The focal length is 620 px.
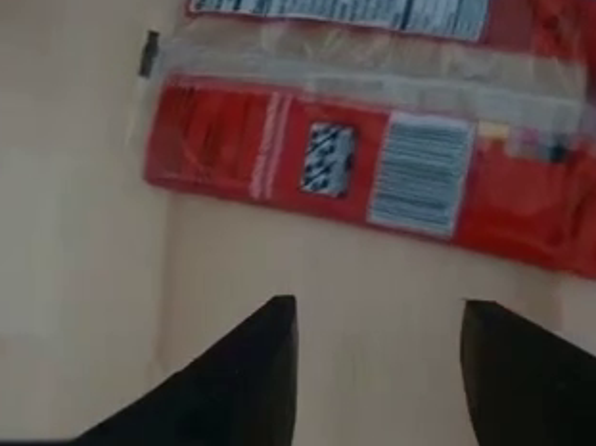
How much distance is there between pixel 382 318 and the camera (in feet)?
0.693

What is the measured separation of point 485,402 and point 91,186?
19.5cm

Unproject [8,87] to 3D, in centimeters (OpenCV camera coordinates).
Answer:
(-12.1, -5.7, 26.6)

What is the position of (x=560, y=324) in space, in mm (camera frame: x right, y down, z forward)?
(86, 33, 197)

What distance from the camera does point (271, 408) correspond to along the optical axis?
0.260 feet

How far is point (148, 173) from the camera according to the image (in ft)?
0.785

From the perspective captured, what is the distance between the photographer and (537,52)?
0.670ft

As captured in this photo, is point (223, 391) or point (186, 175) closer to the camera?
point (223, 391)

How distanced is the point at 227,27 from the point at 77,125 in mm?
72

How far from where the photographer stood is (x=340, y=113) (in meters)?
0.217

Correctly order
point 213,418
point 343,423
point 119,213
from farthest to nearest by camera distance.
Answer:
point 119,213
point 343,423
point 213,418

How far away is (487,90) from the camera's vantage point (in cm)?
20.5

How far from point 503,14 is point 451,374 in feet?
0.408

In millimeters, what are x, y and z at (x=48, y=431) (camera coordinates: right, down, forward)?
(-92, 78, 235)

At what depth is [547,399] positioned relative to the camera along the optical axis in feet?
0.234

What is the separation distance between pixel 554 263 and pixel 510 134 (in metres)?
0.044

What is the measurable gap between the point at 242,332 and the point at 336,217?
12.6cm

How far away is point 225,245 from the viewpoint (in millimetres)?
230

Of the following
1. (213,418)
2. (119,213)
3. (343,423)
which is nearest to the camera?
(213,418)

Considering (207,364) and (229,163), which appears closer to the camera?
(207,364)

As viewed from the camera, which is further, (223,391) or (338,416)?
(338,416)

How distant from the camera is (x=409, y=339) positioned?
8.19 inches

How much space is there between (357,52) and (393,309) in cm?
9.1
